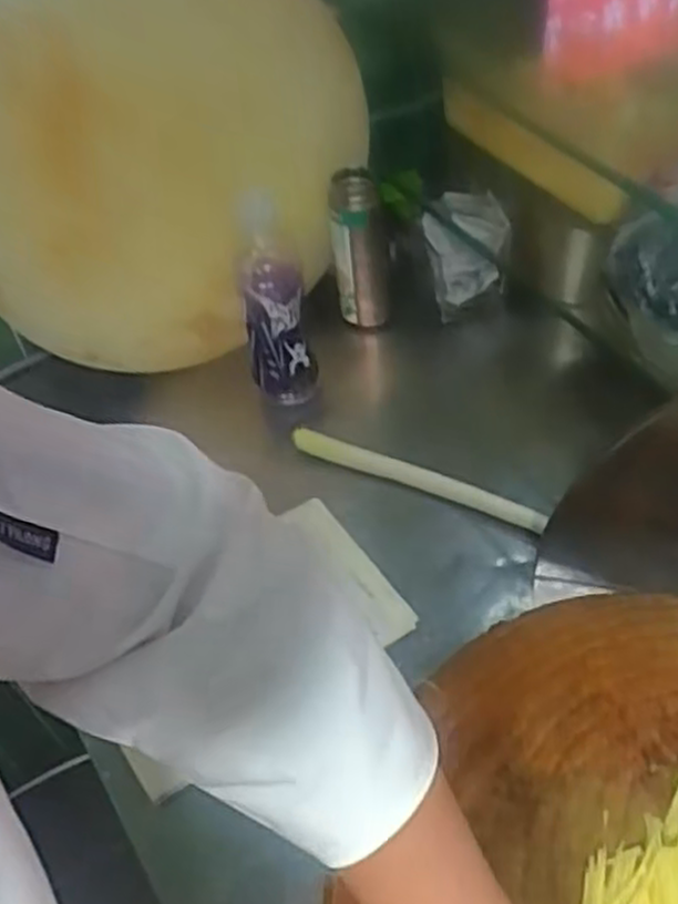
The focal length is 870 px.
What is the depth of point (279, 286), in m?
0.846
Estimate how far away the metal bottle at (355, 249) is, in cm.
96.0
